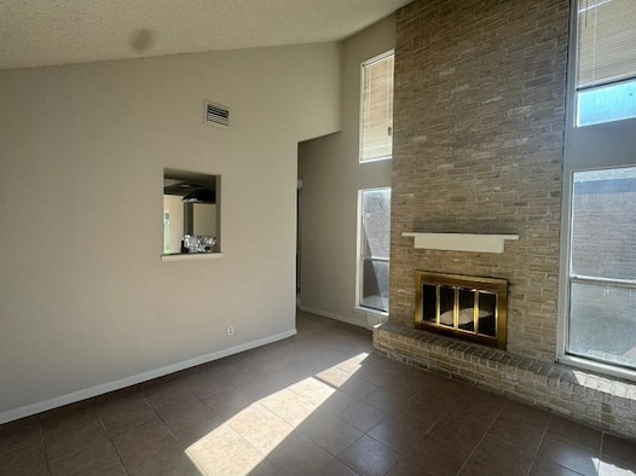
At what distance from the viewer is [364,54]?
498 cm

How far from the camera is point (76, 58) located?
2.75 metres

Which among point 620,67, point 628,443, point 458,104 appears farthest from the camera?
point 458,104

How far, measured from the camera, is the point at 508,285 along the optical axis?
326 cm

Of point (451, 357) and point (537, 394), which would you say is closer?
point (537, 394)

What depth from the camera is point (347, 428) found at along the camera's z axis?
98.6 inches

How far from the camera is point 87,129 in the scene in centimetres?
295

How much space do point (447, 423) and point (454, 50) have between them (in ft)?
13.6

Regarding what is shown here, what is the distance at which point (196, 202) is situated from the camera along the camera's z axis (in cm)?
431

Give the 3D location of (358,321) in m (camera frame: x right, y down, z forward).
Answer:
(0.70, 1.40, 5.14)

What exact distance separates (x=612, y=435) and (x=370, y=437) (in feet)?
6.52

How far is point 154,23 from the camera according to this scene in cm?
247

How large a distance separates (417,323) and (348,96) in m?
3.78

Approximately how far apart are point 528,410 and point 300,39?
5.00 meters

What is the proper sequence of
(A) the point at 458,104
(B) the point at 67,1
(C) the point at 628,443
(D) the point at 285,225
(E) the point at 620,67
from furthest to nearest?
(D) the point at 285,225 > (A) the point at 458,104 > (E) the point at 620,67 > (C) the point at 628,443 > (B) the point at 67,1

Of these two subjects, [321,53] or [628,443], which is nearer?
[628,443]

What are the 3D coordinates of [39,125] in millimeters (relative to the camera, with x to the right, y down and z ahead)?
(-2258, -926, 2734)

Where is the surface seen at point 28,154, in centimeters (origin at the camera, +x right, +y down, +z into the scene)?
(-231, -68, 269)

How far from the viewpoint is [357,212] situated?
5103mm

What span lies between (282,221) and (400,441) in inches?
119

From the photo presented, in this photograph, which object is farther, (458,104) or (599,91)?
(458,104)

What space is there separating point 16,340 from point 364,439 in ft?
9.47

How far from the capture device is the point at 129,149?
318 centimetres
